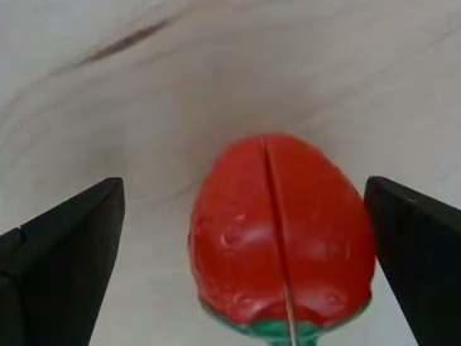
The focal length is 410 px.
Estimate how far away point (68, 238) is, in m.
0.07
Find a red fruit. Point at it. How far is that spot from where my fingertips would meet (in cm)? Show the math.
Where the fingertips would meet: pixel (233, 194), depth: about 11.0 cm
Red fruit: pixel (281, 231), depth: about 7.7 cm
Ahead = object depth - fingertip depth = 7.7 - 11.0 = -3.3 cm
Right of the fingertips: about 0.6 cm
Down from the fingertips: about 0.2 cm
Distance = sqrt(ahead^2 + right^2 + down^2) = sqrt((-3.3)^2 + 0.6^2 + 0.2^2) = 3.4 cm
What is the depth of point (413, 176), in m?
0.12
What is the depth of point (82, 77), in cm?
10.9
